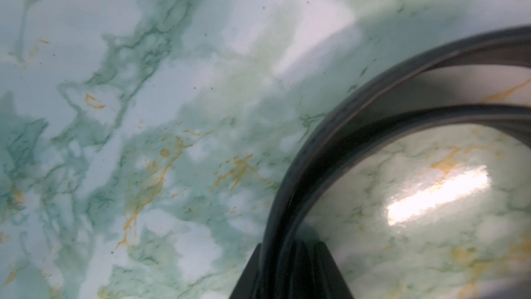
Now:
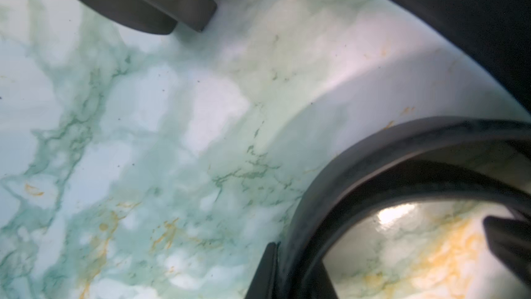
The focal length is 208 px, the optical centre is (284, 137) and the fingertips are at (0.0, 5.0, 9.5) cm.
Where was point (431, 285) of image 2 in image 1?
[529, 271]
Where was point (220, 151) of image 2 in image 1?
[316, 86]
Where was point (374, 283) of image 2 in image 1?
[462, 258]
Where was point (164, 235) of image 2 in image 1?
[231, 171]
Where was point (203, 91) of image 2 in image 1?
[311, 15]
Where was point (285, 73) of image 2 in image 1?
[414, 6]
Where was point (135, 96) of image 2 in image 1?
[229, 10]
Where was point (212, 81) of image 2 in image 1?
[323, 4]
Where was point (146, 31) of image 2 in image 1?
out of view
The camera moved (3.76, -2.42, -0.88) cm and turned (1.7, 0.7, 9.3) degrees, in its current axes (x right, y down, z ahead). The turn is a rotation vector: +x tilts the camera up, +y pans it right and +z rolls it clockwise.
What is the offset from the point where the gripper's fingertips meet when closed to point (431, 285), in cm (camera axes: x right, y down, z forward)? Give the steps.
Match in image 1: (529, 271)
Lens distortion: small
With the camera's turn undone = (529, 271) rotated by (-1.7, -0.7, -9.3) degrees = (546, 236)
Shift in x = 546 - 431 = 115 px
Pixels from centre = 546 - 284 = 262 px
Depth = (focal length × move right - pixels from centre × move ahead) / shift = (208 × 3.76 - 262 × (-0.88)) / 115 = (782.08 - (-230.56)) / 115 = 1012.64 / 115 = 8.8 cm
Right of the camera ≈ 6.2 cm
Down from the camera ≈ 5.8 cm
Offset = (right, down, depth) - fingertips = (6.2, 5.8, 8.8) - (0.0, 5.0, 9.5) = (6.2, 0.8, -0.7) cm
Is that point where the fingertips would close? no
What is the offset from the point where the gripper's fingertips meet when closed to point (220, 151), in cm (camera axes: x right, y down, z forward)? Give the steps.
Match in image 1: (316, 86)
Lens distortion: small
With the camera's turn undone = (316, 86) rotated by (-1.7, -0.7, -9.3) degrees = (305, 88)
Shift in x = 305 - 220 = 85 px
Pixels from centre = 305 - 284 = 21 px
Depth = (focal length × move right - pixels from centre × move ahead) / shift = (208 × 3.76 - 21 × (-0.88)) / 85 = (782.08 - (-18.48)) / 85 = 800.56 / 85 = 9.4 cm
Right of the camera = (x - centre x) × depth / focal length = (220 - 284) × 9.4 / 208 = -2.9 cm
Down from the camera = (y - centre y) × depth / focal length = (151 - 137) × 9.4 / 208 = 0.6 cm
Offset = (right, down, depth) - fingertips = (-2.9, 0.6, 9.4) - (0.0, 5.0, 9.5) = (-2.9, -4.4, -0.1) cm
Is that point where the fingertips would close? no
